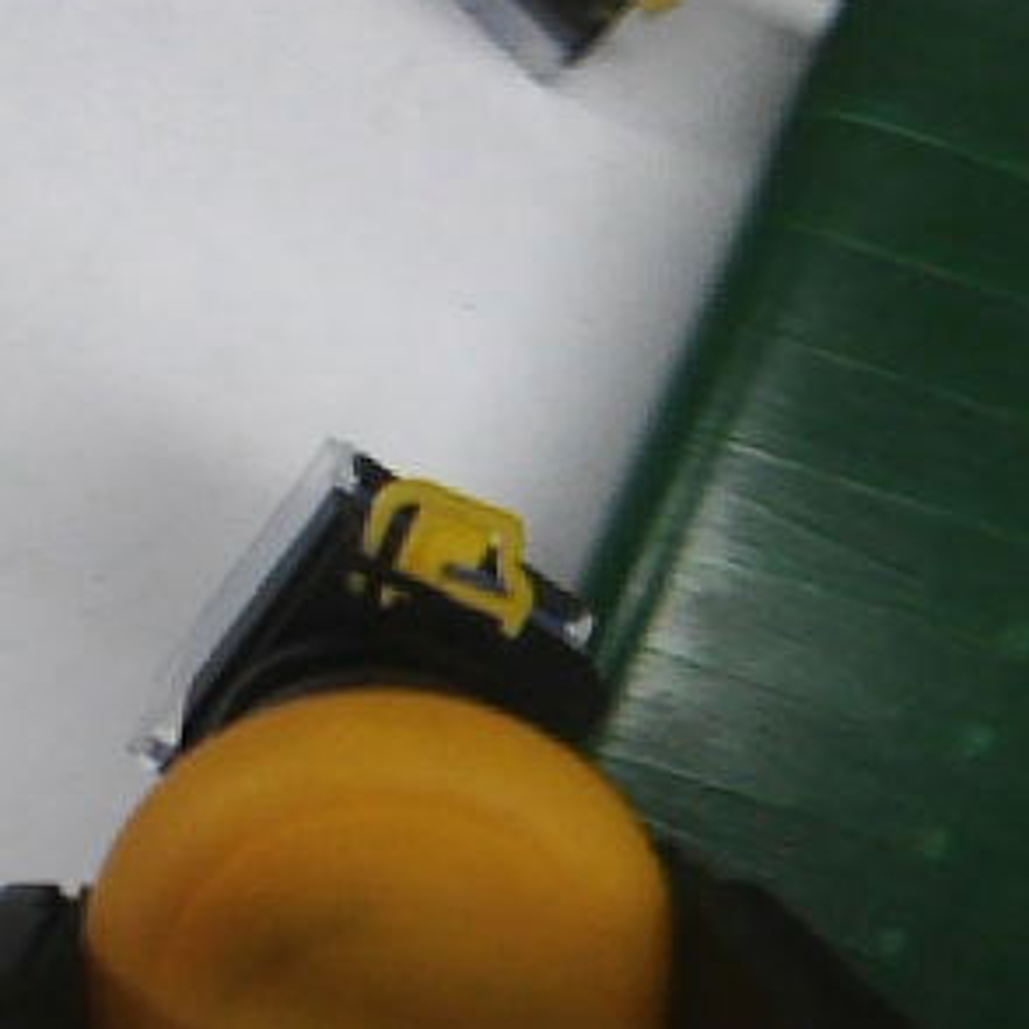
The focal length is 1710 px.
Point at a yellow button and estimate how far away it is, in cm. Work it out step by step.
Location: (376, 925)
Opposite edges: (92, 967), (666, 967)
Size in the image = 666 - 92 = 574 px
Actual size ~ 3.9 cm
Distance from the camera = focal length * actual size / size in the image = 1710 * 3.9 / 574 = 11.6 cm
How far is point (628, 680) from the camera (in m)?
0.23
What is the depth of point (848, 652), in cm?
23.0
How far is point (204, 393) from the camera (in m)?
0.29
